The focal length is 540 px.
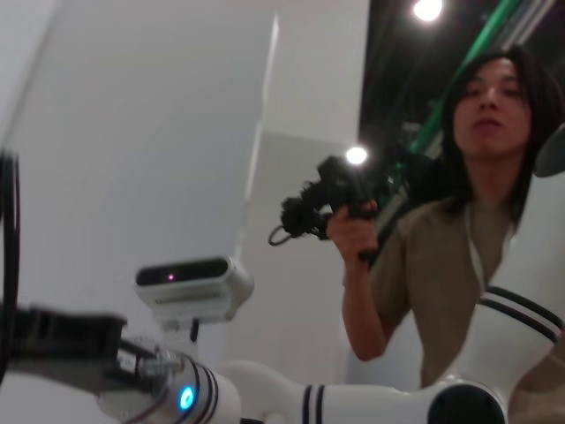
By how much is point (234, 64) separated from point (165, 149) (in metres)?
0.20

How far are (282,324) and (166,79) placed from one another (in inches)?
40.34

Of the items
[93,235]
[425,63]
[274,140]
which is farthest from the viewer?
[425,63]

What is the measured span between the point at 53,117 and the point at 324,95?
4.533 feet

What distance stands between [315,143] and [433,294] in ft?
3.76

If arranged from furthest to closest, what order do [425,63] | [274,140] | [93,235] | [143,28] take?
[425,63] → [274,140] → [143,28] → [93,235]

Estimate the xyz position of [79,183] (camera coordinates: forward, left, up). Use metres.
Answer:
(0.795, 0.290, 0.046)

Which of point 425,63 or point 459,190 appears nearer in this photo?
point 459,190

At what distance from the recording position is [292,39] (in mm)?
2174

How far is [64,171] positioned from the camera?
2.630 ft

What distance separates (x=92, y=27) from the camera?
922 mm

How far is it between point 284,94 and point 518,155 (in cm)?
128.0

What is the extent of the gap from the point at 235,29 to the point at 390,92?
3737 millimetres

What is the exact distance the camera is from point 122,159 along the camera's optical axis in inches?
32.12

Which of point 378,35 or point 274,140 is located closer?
point 274,140

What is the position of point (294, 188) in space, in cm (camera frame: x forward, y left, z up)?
(191.5, -6.4, 9.3)

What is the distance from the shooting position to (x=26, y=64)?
2.810ft

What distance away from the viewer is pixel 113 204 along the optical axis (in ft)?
2.57

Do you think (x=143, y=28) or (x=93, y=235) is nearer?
(x=93, y=235)

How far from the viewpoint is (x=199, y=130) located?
0.84 m

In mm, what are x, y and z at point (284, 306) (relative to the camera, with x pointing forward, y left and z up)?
(1735, -26, -299)

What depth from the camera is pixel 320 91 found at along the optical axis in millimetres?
2087

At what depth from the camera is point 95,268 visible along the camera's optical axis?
742 mm
